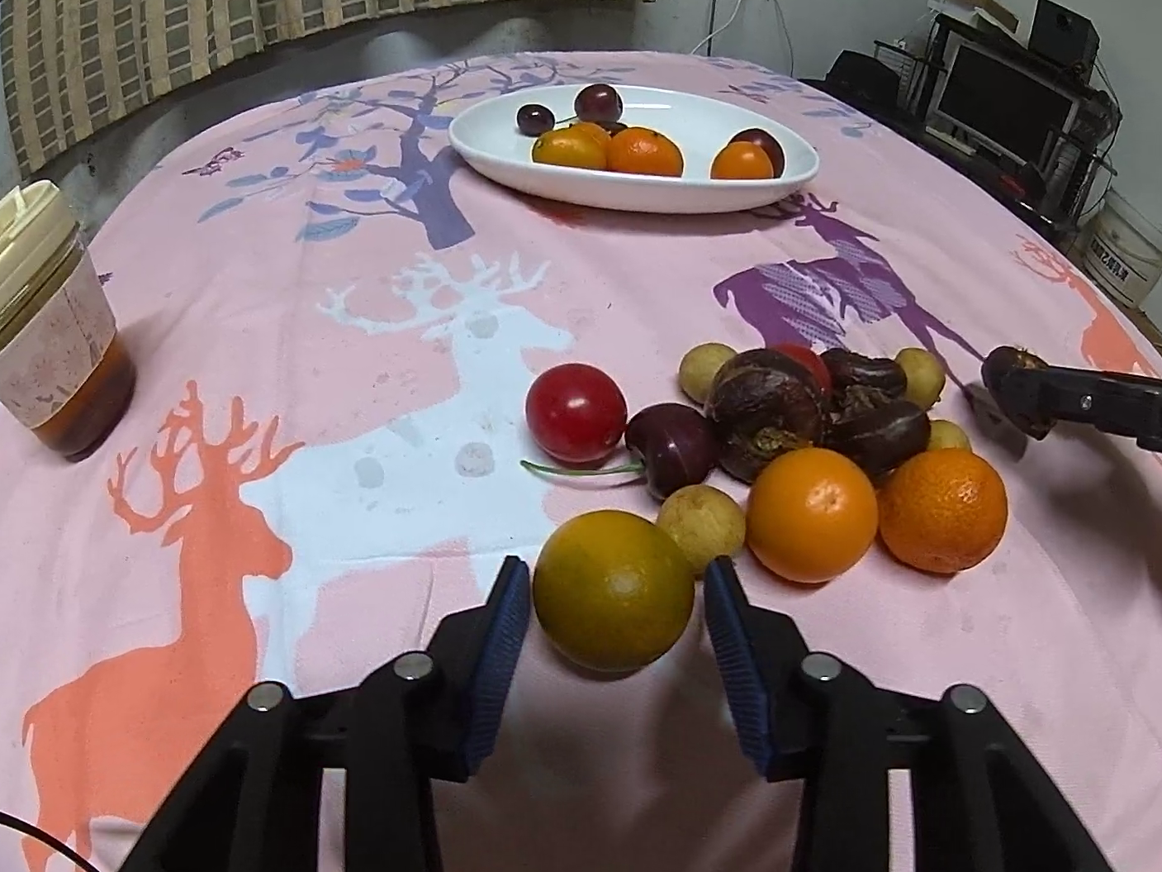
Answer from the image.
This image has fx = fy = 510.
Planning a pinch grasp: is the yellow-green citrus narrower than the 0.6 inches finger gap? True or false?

False

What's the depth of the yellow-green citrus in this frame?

4 inches

